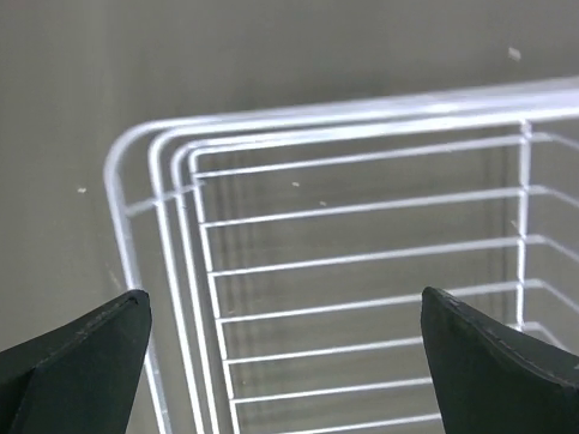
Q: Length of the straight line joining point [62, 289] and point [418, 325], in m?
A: 0.235 m
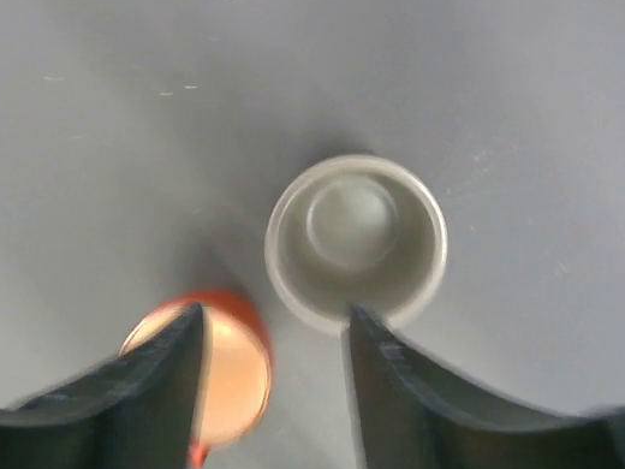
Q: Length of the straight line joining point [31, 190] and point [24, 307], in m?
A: 0.066 m
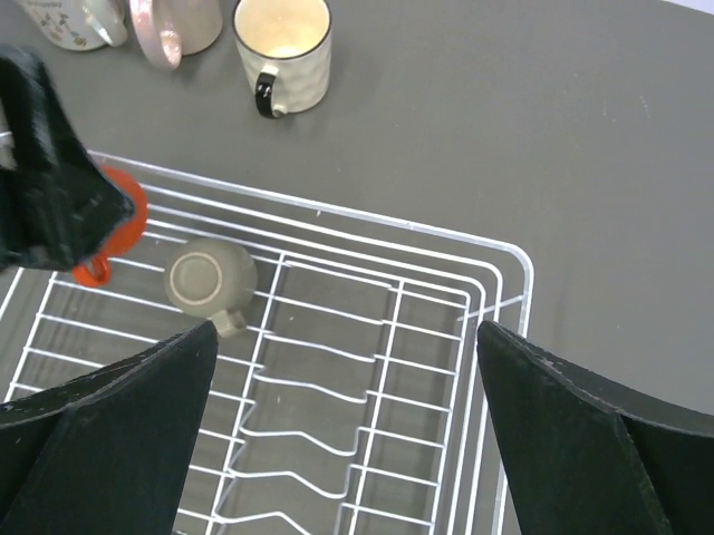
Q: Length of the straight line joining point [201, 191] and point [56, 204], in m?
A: 0.237 m
